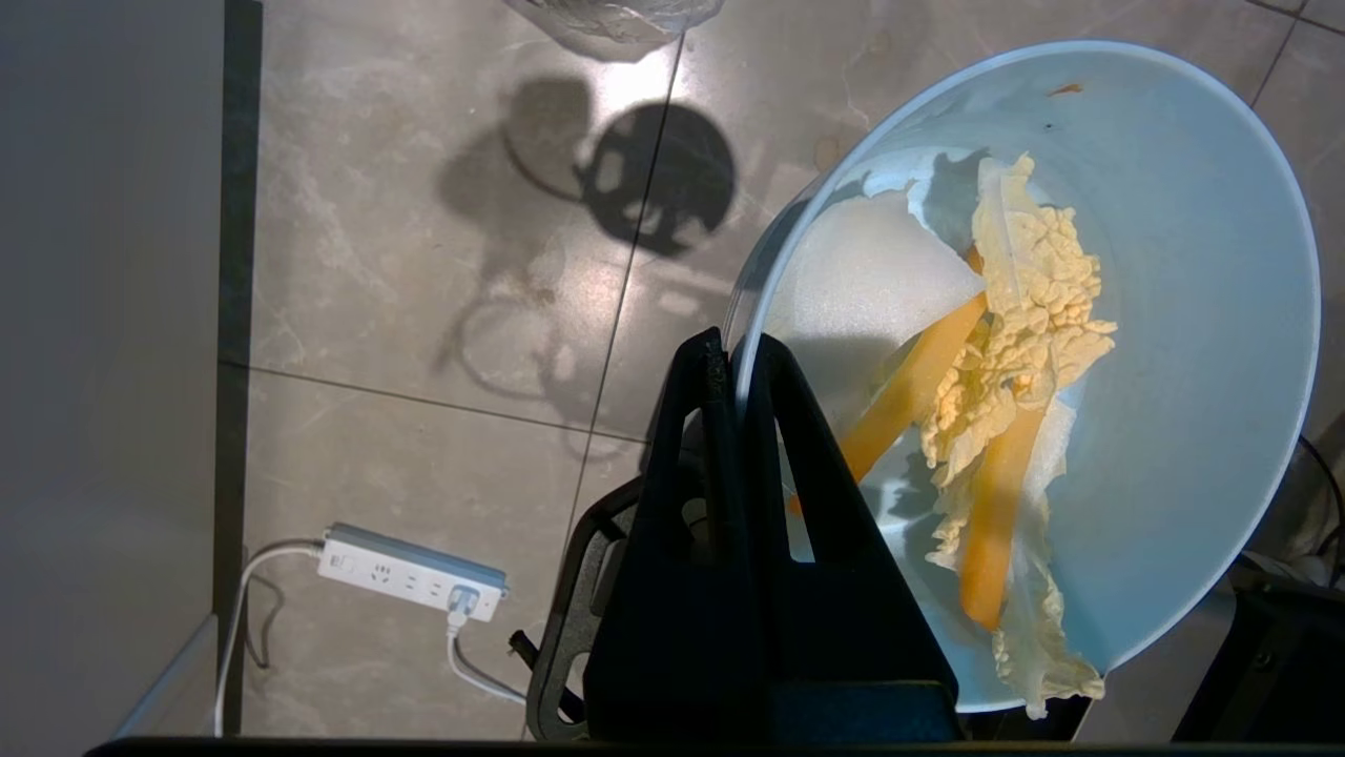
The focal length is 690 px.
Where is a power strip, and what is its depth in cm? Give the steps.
Position in the image: (390, 566)
Edge pixels: (323, 547), (502, 599)
Size in pixels = √((502 - 323)² + (599 - 547)²) = 186 px
Physical size ≈ 21.8 cm
Depth = focal length · physical size / size in pixels = 690 · 21.8 / 186 = 80.9 cm
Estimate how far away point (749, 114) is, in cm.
69.4
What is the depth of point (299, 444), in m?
0.78
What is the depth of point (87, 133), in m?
0.41
